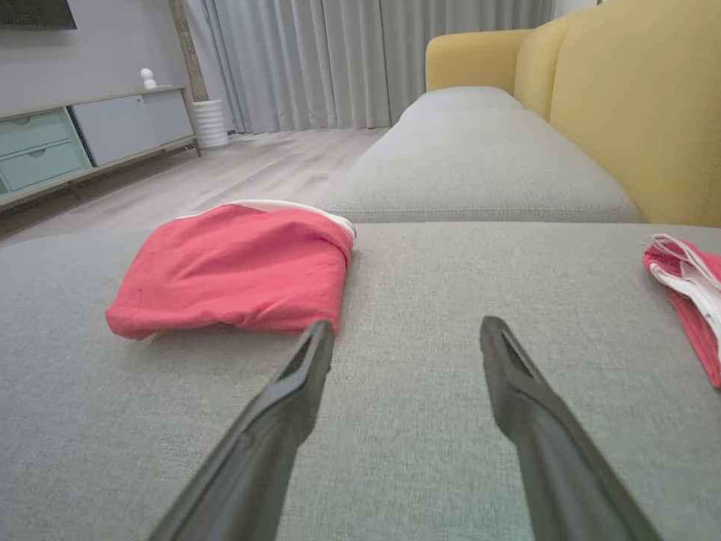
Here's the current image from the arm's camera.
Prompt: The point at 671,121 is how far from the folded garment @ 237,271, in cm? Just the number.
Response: 64.8

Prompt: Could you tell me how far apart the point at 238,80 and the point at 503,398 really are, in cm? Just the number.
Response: 431.2

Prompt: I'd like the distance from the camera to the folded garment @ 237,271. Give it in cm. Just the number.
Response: 28.8

